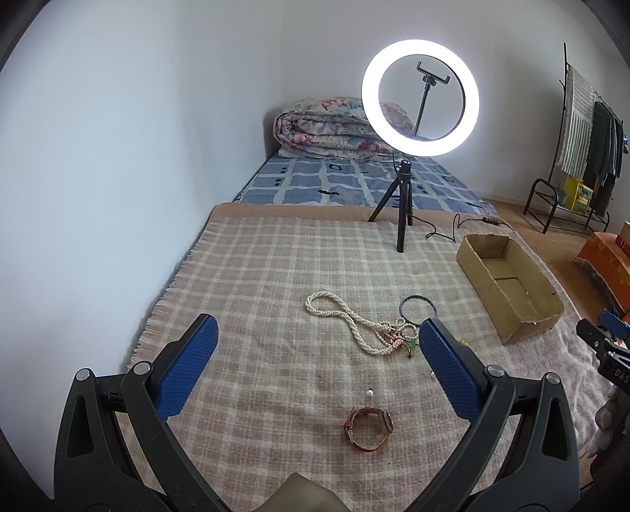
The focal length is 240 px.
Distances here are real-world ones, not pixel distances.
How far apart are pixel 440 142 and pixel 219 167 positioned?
0.60 m

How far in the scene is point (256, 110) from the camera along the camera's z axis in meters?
0.93

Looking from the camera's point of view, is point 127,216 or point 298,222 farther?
point 298,222

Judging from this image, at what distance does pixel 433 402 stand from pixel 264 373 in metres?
0.23

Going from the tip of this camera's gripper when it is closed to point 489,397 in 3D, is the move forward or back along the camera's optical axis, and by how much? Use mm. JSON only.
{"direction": "back", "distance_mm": 82}

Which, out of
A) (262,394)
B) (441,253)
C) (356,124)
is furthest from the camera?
(356,124)

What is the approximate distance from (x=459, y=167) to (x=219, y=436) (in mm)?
2107

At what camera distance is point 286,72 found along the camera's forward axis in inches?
51.92

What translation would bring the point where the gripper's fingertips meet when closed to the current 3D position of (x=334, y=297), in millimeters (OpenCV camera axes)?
(31, 49, 276)

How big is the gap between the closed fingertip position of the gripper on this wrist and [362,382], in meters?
0.22

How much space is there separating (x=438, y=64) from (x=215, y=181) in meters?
0.64

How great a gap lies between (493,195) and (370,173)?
60.53 inches

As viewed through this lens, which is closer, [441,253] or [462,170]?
[441,253]

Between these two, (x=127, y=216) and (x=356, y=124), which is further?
(x=356, y=124)

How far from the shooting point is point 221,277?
0.44m

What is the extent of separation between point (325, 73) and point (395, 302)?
1.57m

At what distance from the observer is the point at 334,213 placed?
65.5cm

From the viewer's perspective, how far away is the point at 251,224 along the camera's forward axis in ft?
1.96

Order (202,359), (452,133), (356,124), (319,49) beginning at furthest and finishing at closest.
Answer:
(319,49) > (356,124) > (452,133) > (202,359)

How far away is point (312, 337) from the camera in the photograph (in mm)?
342

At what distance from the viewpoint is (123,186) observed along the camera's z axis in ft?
0.93

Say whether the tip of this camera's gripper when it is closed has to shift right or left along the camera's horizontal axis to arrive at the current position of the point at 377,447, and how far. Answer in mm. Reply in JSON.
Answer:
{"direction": "right", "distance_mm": 69}

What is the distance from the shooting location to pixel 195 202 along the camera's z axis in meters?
0.54

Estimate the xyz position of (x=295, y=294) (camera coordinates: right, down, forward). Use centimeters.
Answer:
(-3.6, 8.0, 41.3)

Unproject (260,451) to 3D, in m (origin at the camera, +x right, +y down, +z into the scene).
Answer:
(-0.064, 0.235, 0.202)

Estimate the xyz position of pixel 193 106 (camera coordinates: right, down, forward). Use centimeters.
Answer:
(-28.8, -33.2, 44.3)

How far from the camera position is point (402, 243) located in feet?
1.75
